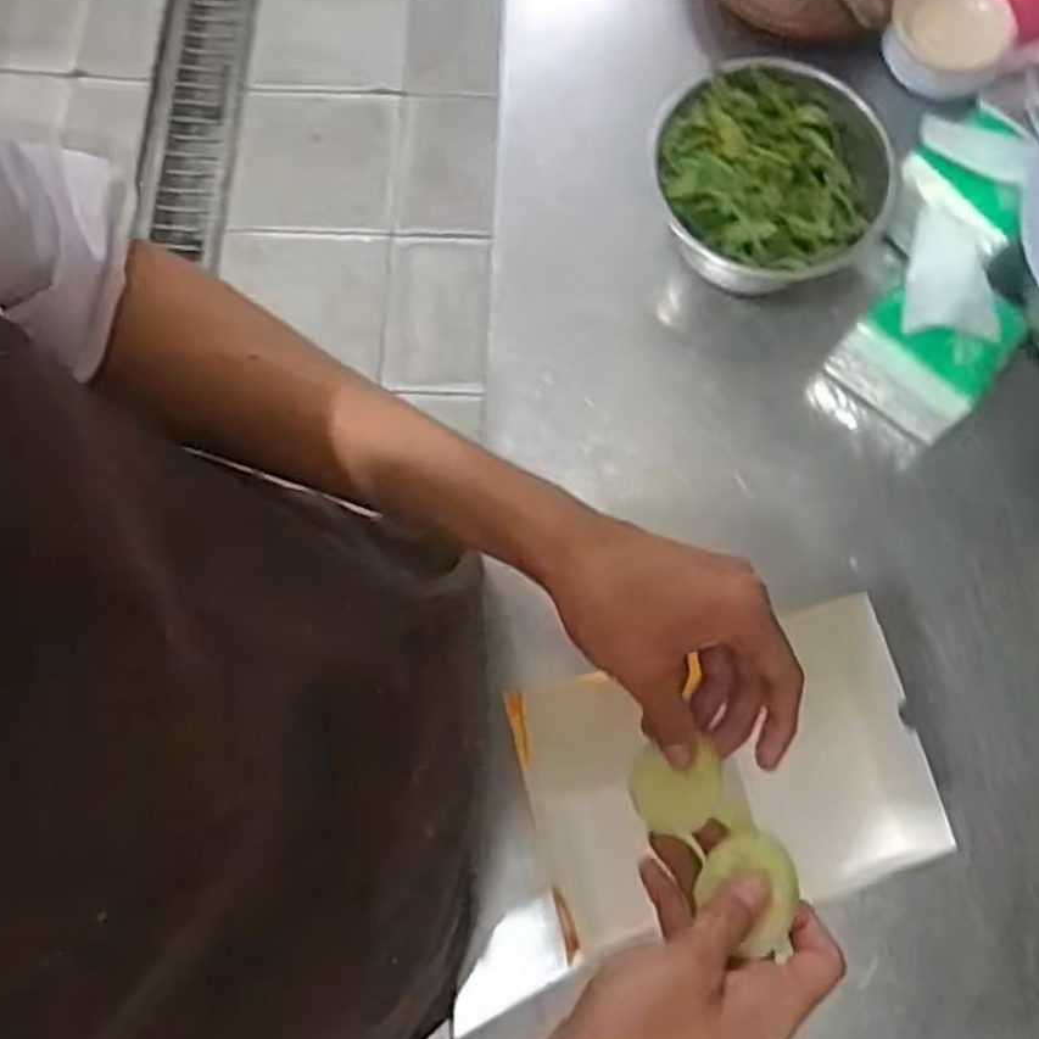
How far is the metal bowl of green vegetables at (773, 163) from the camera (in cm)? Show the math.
Edges: (652, 171), (895, 171)
Actual span ~ 18.0 cm
Span in the image = 895 - 652 = 243 px
Focal length ~ 910 px
Depth = focal length * actual span / span in the image = 910 * 18.0 / 243 = 67.4 cm
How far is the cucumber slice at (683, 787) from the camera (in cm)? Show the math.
Edges: (629, 791), (724, 791)
Actual span ~ 4.4 cm
Span in the image = 724 - 629 = 95 px
Depth = focal length * actual span / span in the image = 910 * 4.4 / 95 = 42.1 cm
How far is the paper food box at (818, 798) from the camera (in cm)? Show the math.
Edges: (534, 840), (918, 733)
Actual span ~ 24.8 cm
Span in the image = sqrt((918 - 534)**2 + (840 - 733)**2) = 399 px
Depth = focal length * actual span / span in the image = 910 * 24.8 / 399 = 56.6 cm
